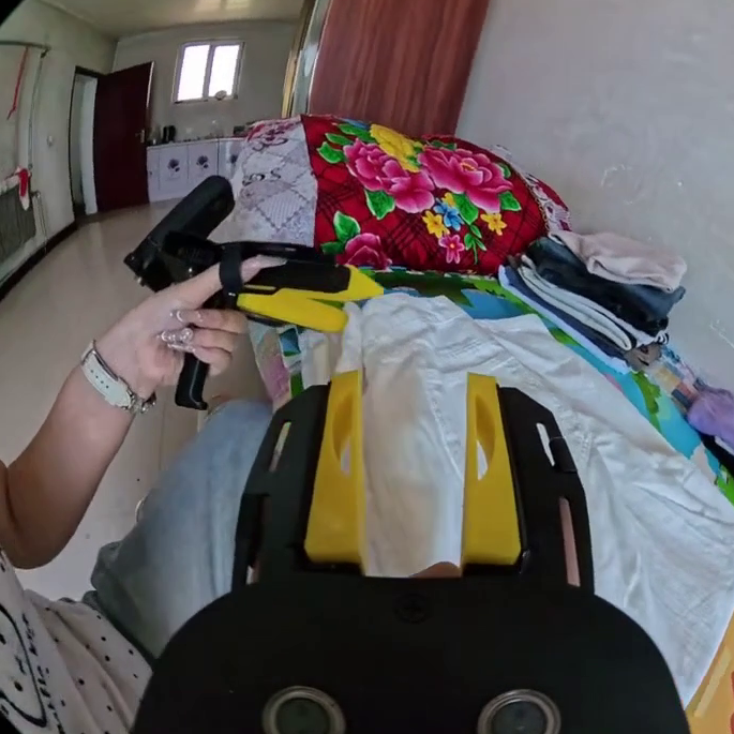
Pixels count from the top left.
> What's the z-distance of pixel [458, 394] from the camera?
388 mm
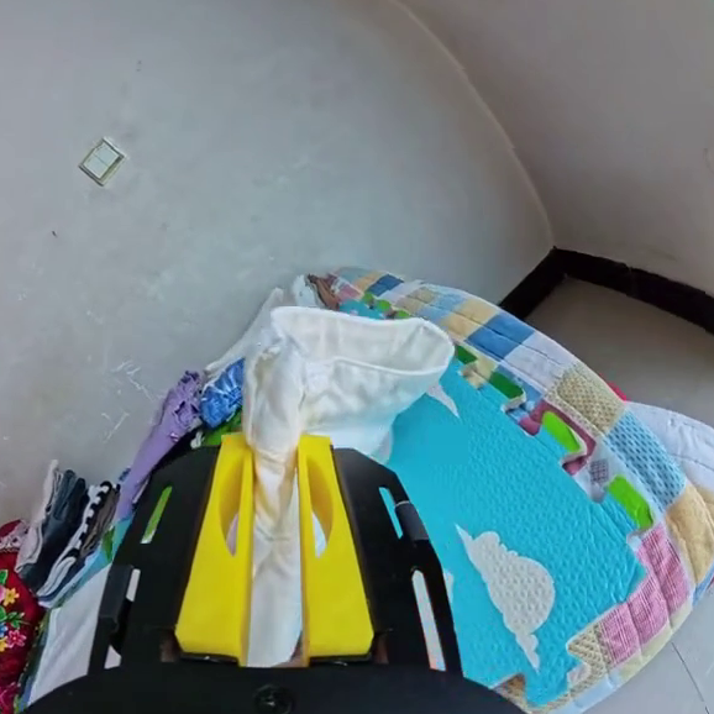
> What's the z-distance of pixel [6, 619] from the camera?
612 mm
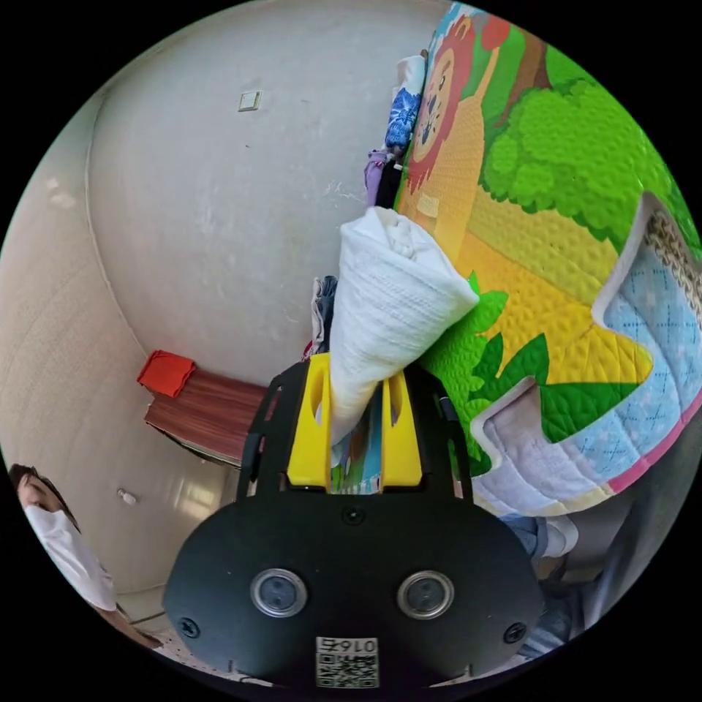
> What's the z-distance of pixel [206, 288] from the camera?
1414 mm
